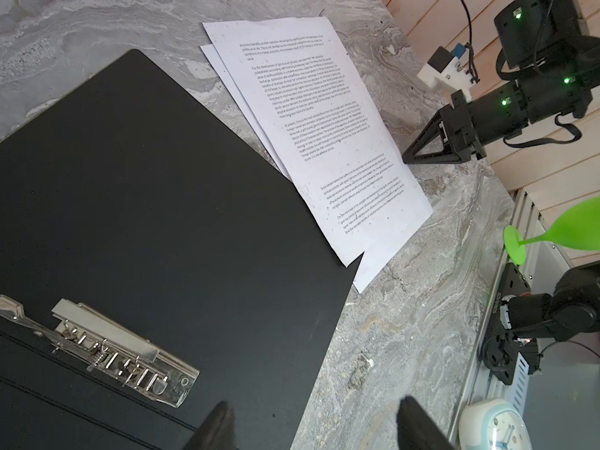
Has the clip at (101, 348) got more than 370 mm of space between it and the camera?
no
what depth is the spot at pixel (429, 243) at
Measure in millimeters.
434 mm
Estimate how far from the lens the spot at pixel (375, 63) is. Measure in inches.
19.5 in
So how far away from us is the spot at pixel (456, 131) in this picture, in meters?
0.376 m
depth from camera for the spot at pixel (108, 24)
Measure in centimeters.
29.7 cm
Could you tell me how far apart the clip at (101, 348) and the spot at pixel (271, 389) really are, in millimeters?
137 mm
